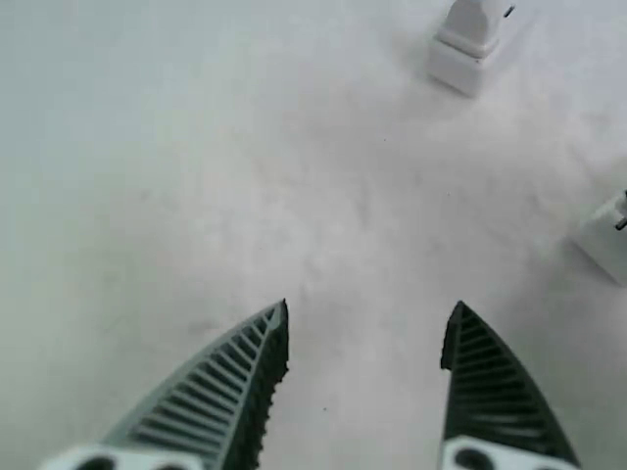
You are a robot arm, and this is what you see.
Along the camera's viewing axis, the spot at pixel (584, 131) is 0.176 m out.
The spot at pixel (358, 399) sits 0.172 m from the camera.
The spot at pixel (622, 429) lies at roughly 0.146 m from the camera.
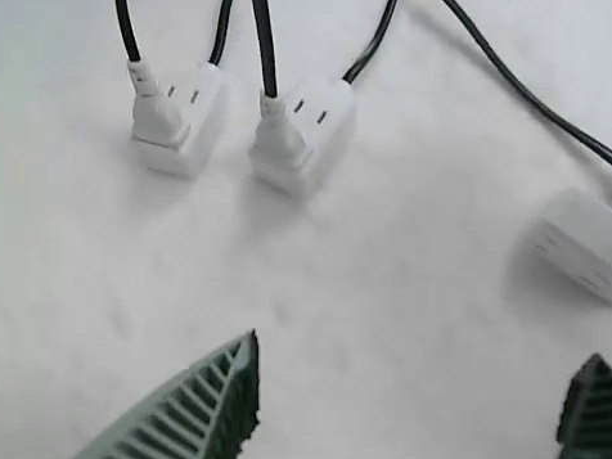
Along the camera's viewing axis, the spot at pixel (120, 130) is 0.301 m out.
The spot at pixel (482, 390) sits 0.221 m from the camera.
The spot at pixel (536, 5) lies at roughly 0.286 m from the camera.
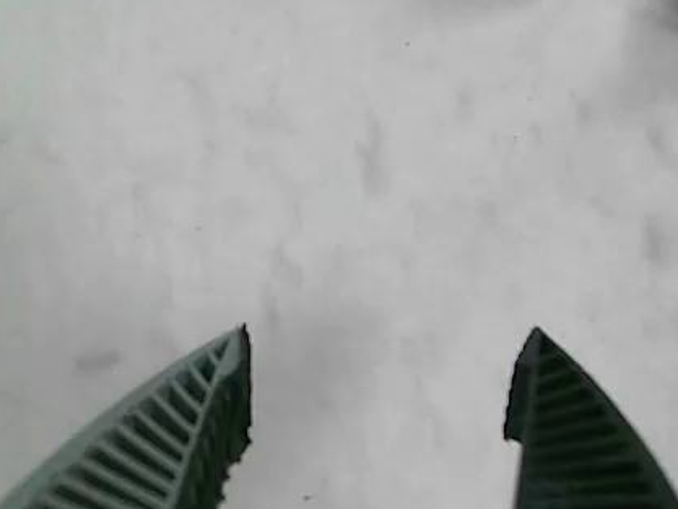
Along the camera's viewing axis, the spot at pixel (60, 51) is 0.217 m out.
The spot at pixel (86, 98) sits 0.211 m from the camera.
The spot at pixel (558, 82) lies at roughly 0.184 m from the camera.
